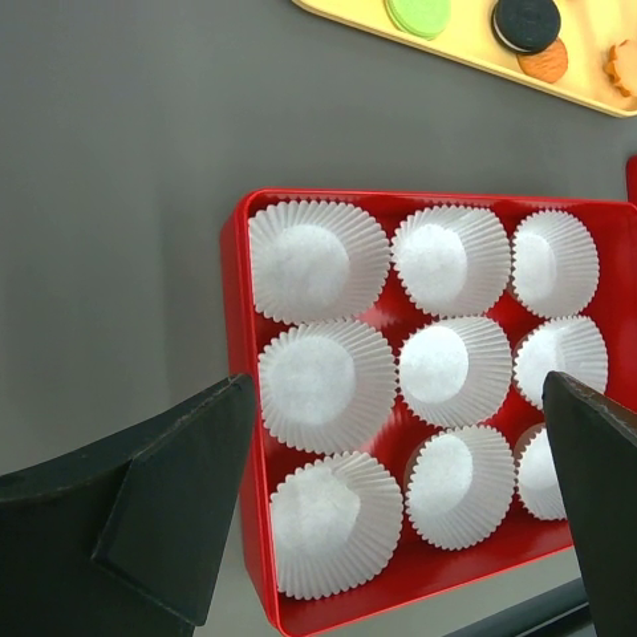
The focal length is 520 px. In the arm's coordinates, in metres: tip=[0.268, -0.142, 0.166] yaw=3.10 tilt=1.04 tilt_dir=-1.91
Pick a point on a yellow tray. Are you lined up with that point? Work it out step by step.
Yellow tray: pixel (595, 25)
Going straight down, the gripper lands at: (289, 378)
Gap right in the picture ≈ 0.233 m
Gap up in the picture ≈ 0.267 m
Picture right, in the arm's axes = (cos(yaw), sin(yaw)) = (cos(3.10), sin(3.10)) = (-0.999, 0.042)
Picture up, in the arm's axes = (-sin(yaw), cos(yaw)) = (-0.042, -0.999)
Move = gap right · picture right + gap up · picture up = 0.233 · (-0.999, 0.042) + 0.267 · (-0.042, -0.999) = (-0.244, -0.257) m
New position = tip + move = (0.268, -0.142) + (-0.244, -0.257) = (0.024, -0.399) m
Distance to move = √((-0.244)² + (-0.257)²) = 0.354 m
Lined up (within 0.02 m)? 0.354 ≥ 0.02, so no
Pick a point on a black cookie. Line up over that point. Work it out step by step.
Black cookie: pixel (527, 25)
Going straight down, the gripper lands at: (289, 378)
Gap right in the picture ≈ 0.154 m
Gap up in the picture ≈ 0.234 m
Picture right, in the arm's axes = (cos(yaw), sin(yaw)) = (cos(3.10), sin(3.10)) = (-0.999, 0.042)
Picture up, in the arm's axes = (-sin(yaw), cos(yaw)) = (-0.042, -0.999)
Move = gap right · picture right + gap up · picture up = 0.154 · (-0.999, 0.042) + 0.234 · (-0.042, -0.999) = (-0.164, -0.227) m
New position = tip + move = (0.268, -0.142) + (-0.164, -0.227) = (0.104, -0.369) m
Distance to move = √((-0.164)² + (-0.227)²) = 0.280 m
Lined up already (within 0.02 m)? 0.280 ≥ 0.02, so no
